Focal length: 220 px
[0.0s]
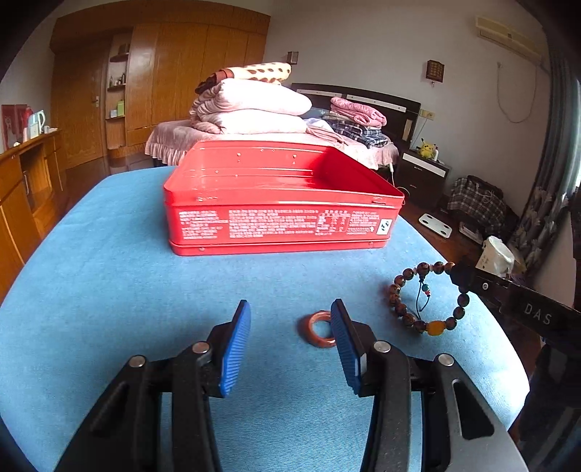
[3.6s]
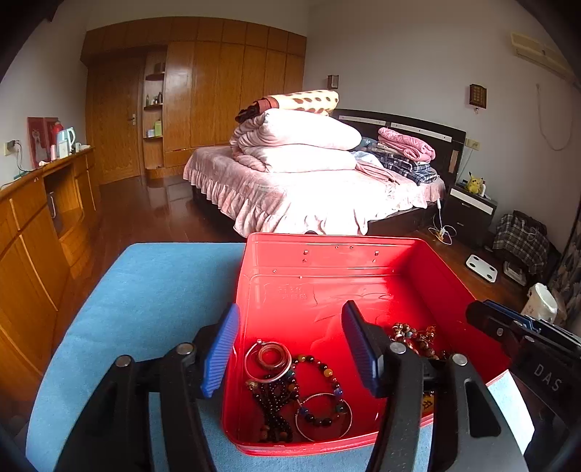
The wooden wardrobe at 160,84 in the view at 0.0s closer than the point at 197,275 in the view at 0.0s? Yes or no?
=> No.
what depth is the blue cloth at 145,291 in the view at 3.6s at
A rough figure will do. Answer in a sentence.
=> The z-distance from the camera to the blue cloth at 145,291 in the view at 3.6s is 10 inches.
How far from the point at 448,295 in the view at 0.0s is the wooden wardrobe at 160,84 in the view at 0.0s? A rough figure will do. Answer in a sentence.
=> The wooden wardrobe at 160,84 in the view at 0.0s and the point at 448,295 in the view at 0.0s are 143 inches apart.
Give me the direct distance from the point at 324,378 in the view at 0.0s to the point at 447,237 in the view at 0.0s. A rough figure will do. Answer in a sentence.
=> As the crow flies, the point at 324,378 in the view at 0.0s to the point at 447,237 in the view at 0.0s is 71 inches.
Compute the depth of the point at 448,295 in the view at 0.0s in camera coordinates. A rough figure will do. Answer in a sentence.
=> The distance between the lens and the point at 448,295 in the view at 0.0s is 8 inches.
